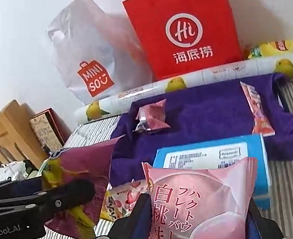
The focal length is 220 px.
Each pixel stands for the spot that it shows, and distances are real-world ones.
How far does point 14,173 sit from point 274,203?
1333mm

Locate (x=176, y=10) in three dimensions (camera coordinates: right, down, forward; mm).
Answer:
(54, -242, 448)

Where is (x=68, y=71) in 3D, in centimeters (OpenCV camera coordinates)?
(-23.1, -13.8, 60.9)

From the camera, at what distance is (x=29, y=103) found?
0.965 meters

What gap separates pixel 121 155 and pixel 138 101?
16.6 centimetres

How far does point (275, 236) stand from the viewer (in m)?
0.065

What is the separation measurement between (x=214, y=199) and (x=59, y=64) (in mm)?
605

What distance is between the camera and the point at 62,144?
0.981 m

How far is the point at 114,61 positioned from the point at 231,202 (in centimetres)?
50.3

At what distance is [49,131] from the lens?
951mm

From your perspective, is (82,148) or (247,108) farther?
(247,108)

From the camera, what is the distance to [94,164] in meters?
0.175

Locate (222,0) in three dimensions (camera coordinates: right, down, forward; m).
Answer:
(0.146, -0.258, 0.406)

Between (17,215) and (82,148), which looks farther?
(82,148)

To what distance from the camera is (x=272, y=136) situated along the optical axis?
0.279 m

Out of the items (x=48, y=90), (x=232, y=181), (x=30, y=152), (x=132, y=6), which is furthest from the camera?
(x=30, y=152)

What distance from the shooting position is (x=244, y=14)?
20.36 inches

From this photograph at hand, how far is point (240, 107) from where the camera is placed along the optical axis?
414 millimetres

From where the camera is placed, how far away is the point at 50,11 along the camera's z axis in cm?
66.2

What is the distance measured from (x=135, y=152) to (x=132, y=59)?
255mm

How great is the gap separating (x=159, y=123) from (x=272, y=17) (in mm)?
428

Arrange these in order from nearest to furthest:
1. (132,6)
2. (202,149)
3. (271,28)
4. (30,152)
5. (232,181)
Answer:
1. (232,181)
2. (202,149)
3. (132,6)
4. (271,28)
5. (30,152)
